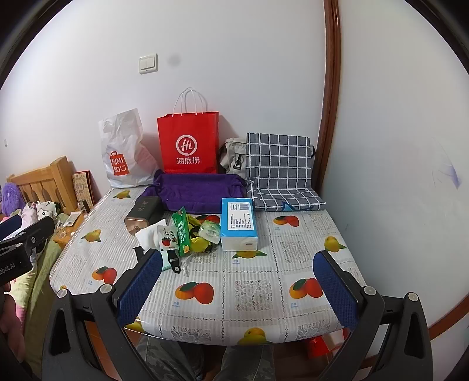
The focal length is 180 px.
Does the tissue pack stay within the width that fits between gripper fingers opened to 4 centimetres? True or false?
False
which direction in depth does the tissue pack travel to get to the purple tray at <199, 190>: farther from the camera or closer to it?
Farther
